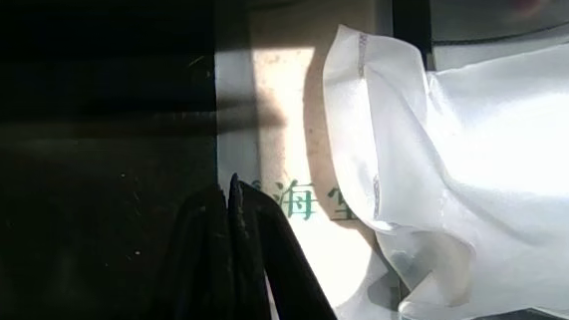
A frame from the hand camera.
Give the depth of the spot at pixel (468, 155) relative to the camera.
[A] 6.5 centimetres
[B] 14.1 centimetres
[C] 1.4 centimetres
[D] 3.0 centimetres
B
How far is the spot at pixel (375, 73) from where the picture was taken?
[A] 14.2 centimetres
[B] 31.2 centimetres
A
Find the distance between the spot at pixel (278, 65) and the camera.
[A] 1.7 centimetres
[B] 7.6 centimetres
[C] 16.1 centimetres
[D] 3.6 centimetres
C
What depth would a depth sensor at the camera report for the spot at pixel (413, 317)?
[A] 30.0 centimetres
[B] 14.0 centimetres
B
